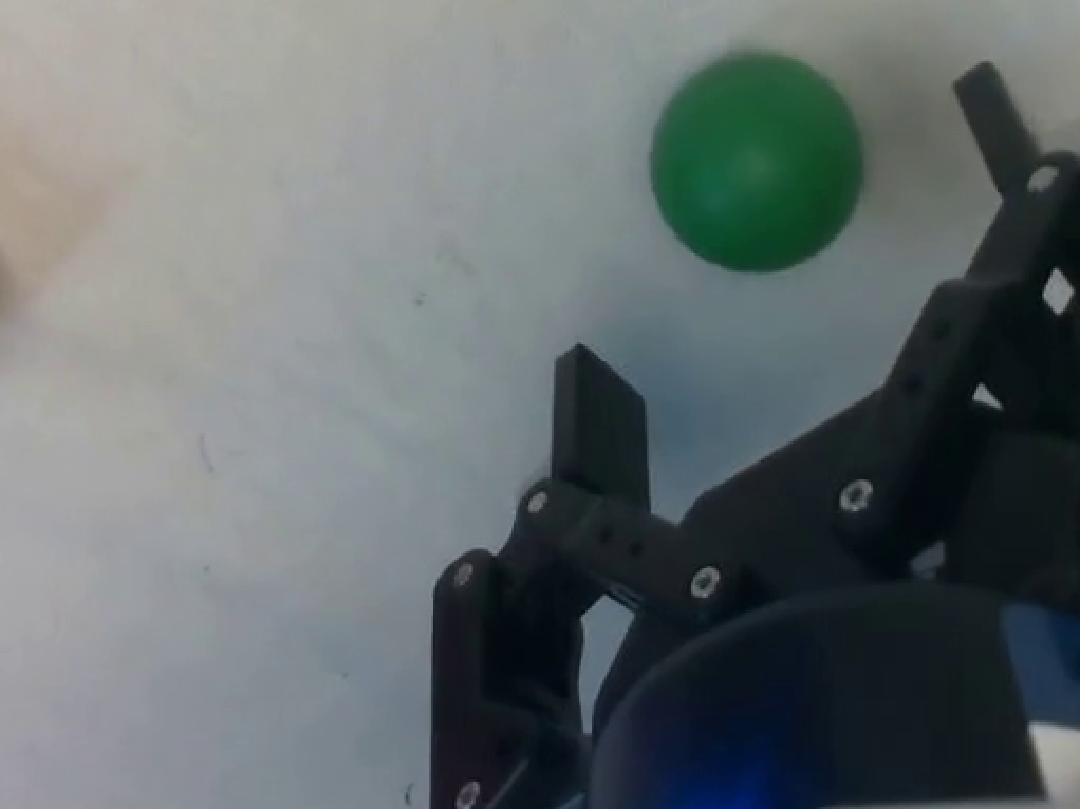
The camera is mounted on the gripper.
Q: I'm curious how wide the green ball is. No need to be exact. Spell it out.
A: Forty-three millimetres
